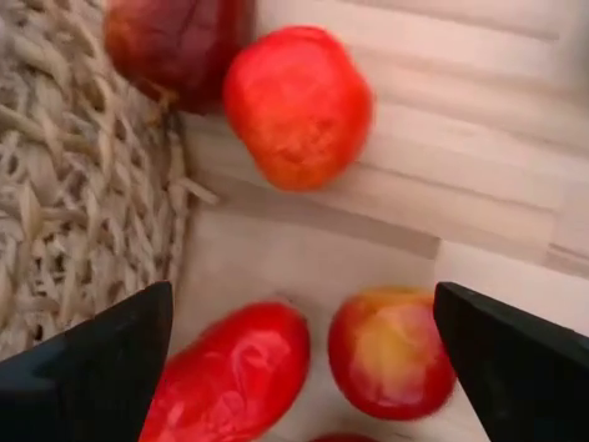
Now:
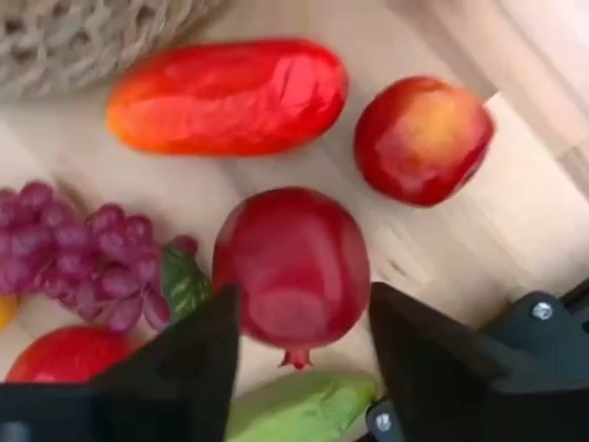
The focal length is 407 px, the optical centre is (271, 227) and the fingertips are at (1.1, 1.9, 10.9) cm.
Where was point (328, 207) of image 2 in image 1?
out of view
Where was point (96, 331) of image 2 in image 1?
out of view
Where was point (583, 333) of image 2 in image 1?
out of view
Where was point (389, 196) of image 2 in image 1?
[388, 419]
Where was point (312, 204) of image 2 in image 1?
out of view
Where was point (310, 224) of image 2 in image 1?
out of view
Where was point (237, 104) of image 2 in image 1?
[210, 419]
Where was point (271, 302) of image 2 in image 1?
out of view
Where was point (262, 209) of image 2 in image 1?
out of view
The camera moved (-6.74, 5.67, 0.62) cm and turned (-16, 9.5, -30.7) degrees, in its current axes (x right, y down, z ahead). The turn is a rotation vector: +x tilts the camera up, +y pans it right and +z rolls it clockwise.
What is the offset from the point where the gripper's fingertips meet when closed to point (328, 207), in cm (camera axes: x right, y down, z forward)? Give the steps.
In image 1: out of view, so can't triangulate
Depth ≈ 18.6 cm
Right of the camera = (x - centre x) · depth / focal length = (328 - 271) · 18.6 / 407 = 2.6 cm
Down from the camera = (y - centre y) · depth / focal length = (207 - 227) · 18.6 / 407 = -0.9 cm
From the fingertips = (right, down, depth) - fingertips = (2.6, -0.9, 18.6) - (1.1, 1.9, 10.9) = (1.5, -2.8, 7.7) cm
Is that point where the fingertips would close? no
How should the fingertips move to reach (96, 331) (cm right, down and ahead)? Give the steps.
In image 1: out of view, so can't triangulate
Depth ≈ 22.8 cm
Right of the camera = (x - centre x) · depth / focal length = (96 - 271) · 22.8 / 407 = -9.8 cm
Down from the camera = (y - centre y) · depth / focal length = (331 - 227) · 22.8 / 407 = 5.8 cm
From the fingertips = (right, down, depth) - fingertips = (-9.8, 5.8, 22.8) - (1.1, 1.9, 10.9) = (-10.9, 3.9, 11.9) cm
Is that point where the fingertips would close? no
